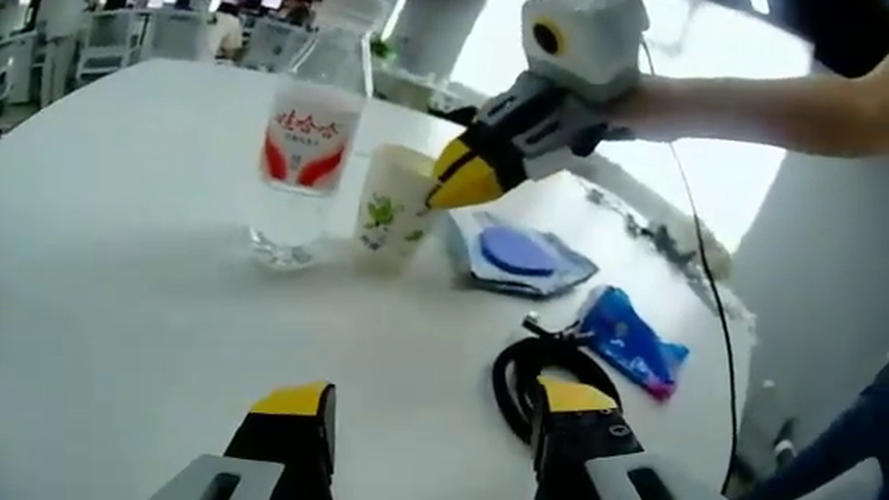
For the paper cup, the width is 0.056 m.
The paper cup sits 0.230 m from the camera.
The span of the paper cup along its longest direction is 0.093 m.
The estimated depth of the blue pouch seen at (617,332) from the camera is 0.291 m.
